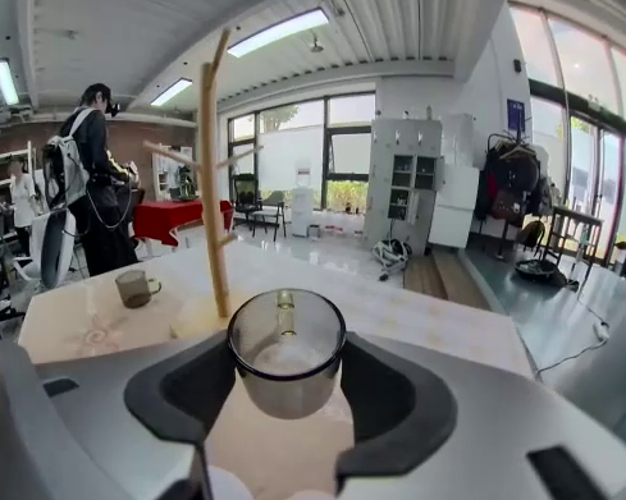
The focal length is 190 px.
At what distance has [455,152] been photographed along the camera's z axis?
201.1 cm

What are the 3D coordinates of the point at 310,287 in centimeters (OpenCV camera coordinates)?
(-0.5, 7.3, 37.7)

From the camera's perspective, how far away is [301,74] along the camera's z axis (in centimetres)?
266.1

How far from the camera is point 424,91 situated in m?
2.166

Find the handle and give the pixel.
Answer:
(284, 310)

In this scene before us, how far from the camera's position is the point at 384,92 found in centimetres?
240.9

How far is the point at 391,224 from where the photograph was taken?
261.8 cm

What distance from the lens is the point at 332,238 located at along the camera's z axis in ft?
11.077

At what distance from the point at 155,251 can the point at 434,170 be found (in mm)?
4047

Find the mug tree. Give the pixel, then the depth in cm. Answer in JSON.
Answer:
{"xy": [213, 174], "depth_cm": 19.3}

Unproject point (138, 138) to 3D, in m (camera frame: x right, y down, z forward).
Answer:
(-3.877, -2.521, 2.968)

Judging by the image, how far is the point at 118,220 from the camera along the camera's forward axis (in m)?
0.832

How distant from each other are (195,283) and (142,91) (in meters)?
4.122

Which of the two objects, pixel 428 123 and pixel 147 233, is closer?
pixel 147 233

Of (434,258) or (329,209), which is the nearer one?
(434,258)

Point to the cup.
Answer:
[284, 366]

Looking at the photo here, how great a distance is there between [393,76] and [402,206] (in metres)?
2.054

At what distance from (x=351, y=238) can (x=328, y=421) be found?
3.257 metres

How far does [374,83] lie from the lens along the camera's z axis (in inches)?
95.85

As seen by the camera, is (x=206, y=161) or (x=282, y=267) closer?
(x=206, y=161)
